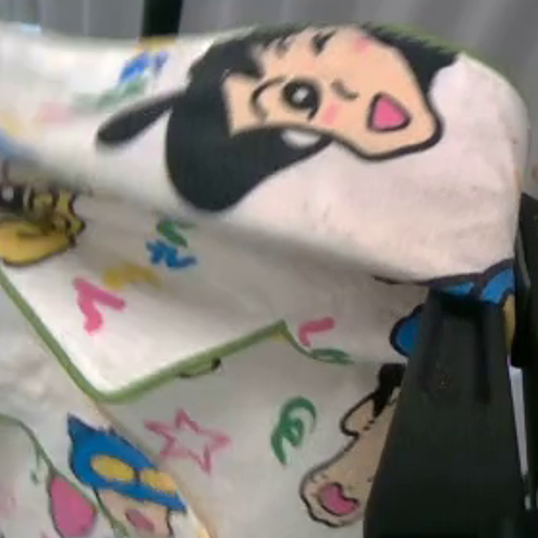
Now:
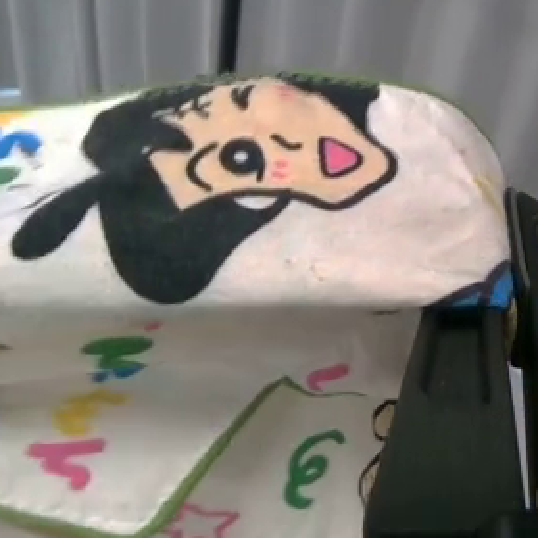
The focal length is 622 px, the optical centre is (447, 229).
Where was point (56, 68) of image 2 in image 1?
out of view
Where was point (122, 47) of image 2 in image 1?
out of view
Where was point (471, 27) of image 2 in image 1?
out of view
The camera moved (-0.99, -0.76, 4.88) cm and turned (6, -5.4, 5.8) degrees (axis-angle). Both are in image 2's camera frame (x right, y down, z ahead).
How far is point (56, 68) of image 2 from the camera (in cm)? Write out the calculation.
In image 1: out of view, so can't triangulate
Depth ≈ 170.9 cm
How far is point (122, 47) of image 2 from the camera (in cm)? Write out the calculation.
In image 1: out of view, so can't triangulate
Depth ≈ 158.1 cm
